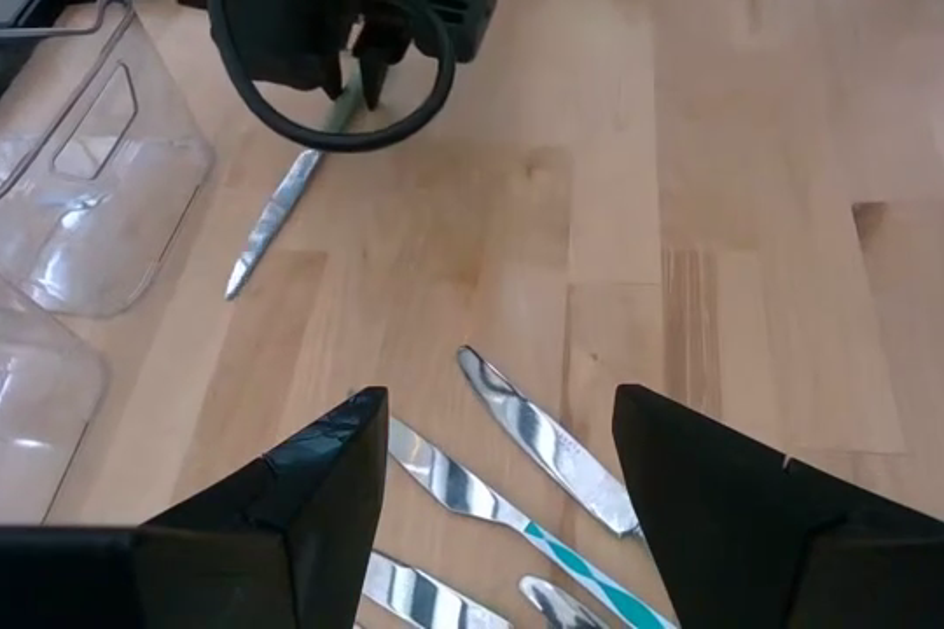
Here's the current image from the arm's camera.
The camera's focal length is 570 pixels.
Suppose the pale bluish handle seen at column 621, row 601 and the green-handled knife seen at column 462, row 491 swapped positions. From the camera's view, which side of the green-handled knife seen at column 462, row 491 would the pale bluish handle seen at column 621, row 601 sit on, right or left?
left
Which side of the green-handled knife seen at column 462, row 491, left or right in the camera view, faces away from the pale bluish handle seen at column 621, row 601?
left
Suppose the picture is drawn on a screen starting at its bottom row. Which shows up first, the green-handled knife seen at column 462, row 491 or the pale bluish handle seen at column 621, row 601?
the pale bluish handle
